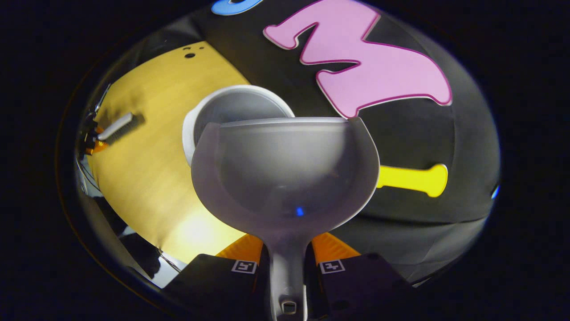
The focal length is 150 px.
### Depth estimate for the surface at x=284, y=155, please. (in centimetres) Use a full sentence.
The camera sees the surface at x=284, y=155 at a depth of 18.4 centimetres.

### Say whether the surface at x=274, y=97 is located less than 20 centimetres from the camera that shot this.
no

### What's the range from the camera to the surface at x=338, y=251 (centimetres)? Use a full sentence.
The surface at x=338, y=251 is at a depth of 8.4 centimetres.

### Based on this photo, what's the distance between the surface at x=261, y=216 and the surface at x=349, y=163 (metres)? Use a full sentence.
The 3D distance between the surface at x=261, y=216 and the surface at x=349, y=163 comes to 0.136 metres.

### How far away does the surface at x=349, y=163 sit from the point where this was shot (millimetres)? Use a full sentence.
The camera sees the surface at x=349, y=163 at a depth of 176 millimetres.

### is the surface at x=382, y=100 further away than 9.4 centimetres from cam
yes

